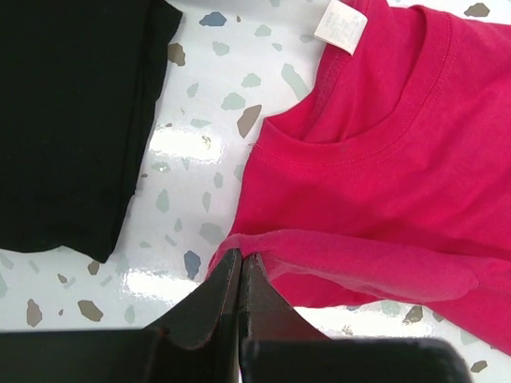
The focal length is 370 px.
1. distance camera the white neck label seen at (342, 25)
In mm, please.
Close to 239mm.
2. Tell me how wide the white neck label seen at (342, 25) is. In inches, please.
Around 1.1in, I'd say.
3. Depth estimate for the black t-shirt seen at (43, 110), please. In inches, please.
I'd estimate 9.7in.
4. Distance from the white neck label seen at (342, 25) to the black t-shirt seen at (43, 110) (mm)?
They're about 210mm apart.
